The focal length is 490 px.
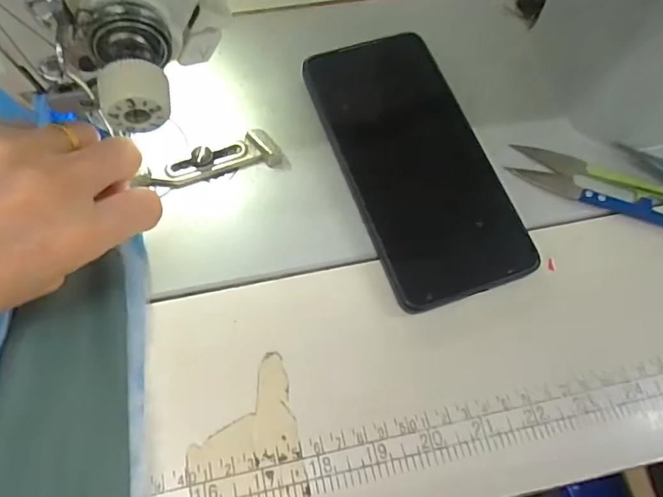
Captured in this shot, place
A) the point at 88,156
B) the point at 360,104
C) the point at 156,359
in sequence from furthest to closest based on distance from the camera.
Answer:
the point at 360,104
the point at 156,359
the point at 88,156

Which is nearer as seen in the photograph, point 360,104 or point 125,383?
point 125,383

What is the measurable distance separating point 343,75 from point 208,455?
8.51 inches

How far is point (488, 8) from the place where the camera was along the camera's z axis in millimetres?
325

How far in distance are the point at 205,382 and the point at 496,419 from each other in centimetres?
13.9

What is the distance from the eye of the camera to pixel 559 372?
0.807 ft

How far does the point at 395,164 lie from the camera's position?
27.3 cm

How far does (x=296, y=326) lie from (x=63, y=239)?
11.3cm

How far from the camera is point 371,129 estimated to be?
27.8 centimetres

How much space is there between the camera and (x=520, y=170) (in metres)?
0.285

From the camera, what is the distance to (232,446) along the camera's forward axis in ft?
0.732

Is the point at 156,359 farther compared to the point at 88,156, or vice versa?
the point at 156,359

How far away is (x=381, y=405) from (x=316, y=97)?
17.4 centimetres

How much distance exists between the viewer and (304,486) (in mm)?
219

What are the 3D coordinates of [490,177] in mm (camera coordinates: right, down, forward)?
(86, -38, 270)

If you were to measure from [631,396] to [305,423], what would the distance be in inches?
6.18

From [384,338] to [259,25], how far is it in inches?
8.38

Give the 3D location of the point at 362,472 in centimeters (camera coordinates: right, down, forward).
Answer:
(1.4, 10.1, 22.4)

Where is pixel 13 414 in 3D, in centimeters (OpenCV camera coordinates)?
(-13.5, 7.0, 20.3)

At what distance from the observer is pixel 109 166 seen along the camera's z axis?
0.206 metres

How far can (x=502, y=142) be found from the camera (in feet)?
0.963

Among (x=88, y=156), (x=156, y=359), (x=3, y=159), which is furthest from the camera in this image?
(x=156, y=359)

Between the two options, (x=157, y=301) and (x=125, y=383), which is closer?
(x=125, y=383)
